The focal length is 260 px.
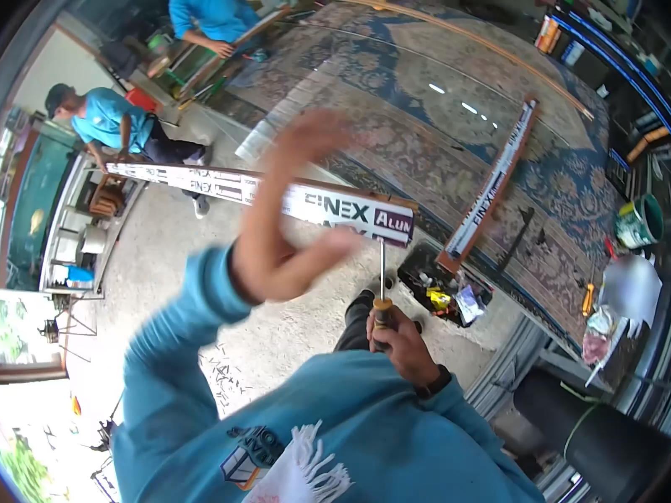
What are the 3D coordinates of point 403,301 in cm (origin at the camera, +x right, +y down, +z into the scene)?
(37.5, 27.8, 138.3)

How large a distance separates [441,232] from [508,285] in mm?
263

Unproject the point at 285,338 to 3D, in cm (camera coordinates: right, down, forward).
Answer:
(-31.6, 55.6, 156.3)

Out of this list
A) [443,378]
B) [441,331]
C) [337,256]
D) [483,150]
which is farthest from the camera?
[441,331]

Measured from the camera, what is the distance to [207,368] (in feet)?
5.469

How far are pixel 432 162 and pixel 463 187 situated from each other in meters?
0.122

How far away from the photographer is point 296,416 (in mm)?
241

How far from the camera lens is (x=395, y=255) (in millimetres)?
1433

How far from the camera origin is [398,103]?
775mm

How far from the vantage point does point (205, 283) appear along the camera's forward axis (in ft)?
0.677

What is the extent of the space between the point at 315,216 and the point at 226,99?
102.8cm

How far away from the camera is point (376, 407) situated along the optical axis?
0.328 metres

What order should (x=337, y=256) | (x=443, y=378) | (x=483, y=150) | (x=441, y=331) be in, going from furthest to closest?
(x=441, y=331) → (x=483, y=150) → (x=443, y=378) → (x=337, y=256)

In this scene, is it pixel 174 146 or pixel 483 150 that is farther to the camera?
pixel 174 146

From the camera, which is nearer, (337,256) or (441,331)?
(337,256)

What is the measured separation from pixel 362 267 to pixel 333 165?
2.564ft

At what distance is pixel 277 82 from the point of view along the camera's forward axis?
2.956ft

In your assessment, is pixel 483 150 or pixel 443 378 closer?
pixel 443 378

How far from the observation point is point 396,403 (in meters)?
0.349

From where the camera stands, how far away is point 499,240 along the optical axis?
0.645 metres

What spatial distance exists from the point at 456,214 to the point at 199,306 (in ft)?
2.285

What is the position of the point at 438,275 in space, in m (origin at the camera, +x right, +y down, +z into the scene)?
(0.543, 0.125, 1.287)

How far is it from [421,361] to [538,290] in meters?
0.532
